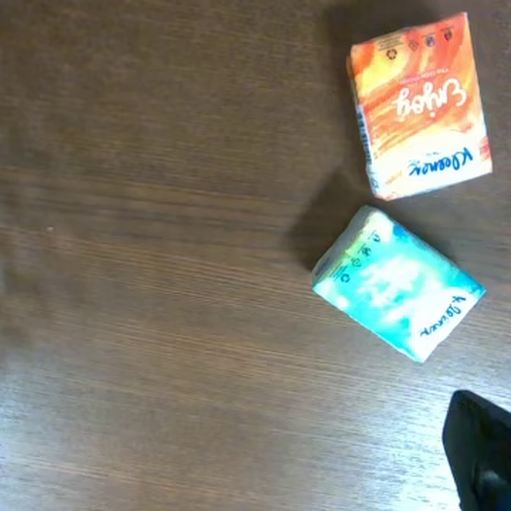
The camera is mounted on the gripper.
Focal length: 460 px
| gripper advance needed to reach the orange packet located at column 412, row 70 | 15.7 cm. |
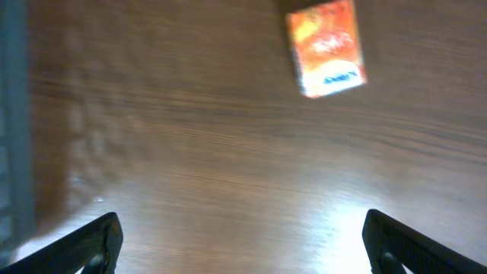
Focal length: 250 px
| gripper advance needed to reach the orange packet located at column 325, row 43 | 15.7 cm. |
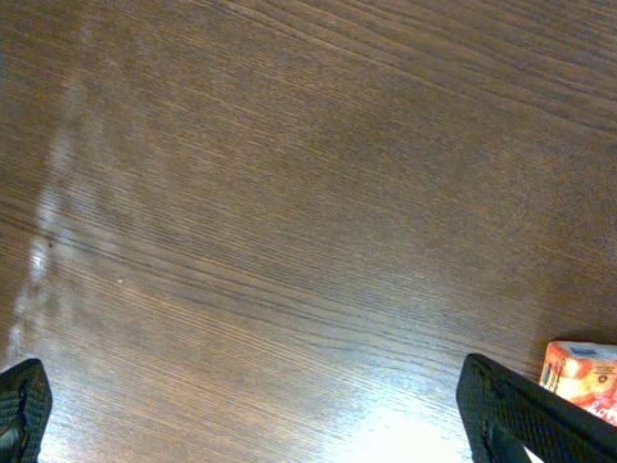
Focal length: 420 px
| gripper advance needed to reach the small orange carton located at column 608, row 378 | 10.0 cm. |
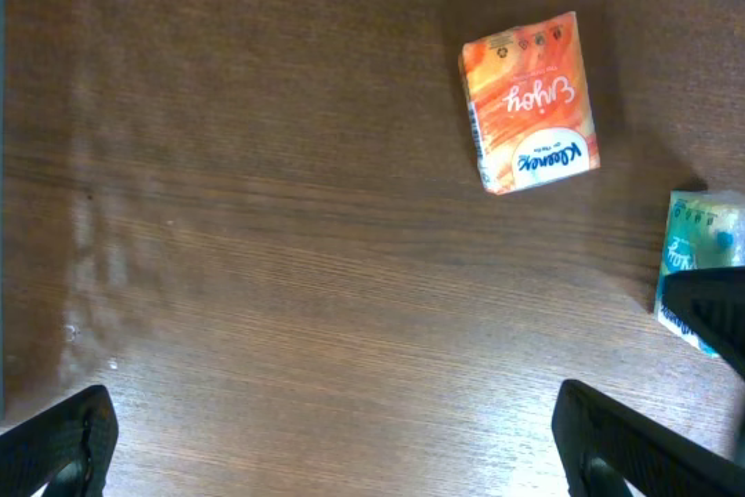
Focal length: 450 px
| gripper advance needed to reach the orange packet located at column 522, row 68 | 15.7 cm. |
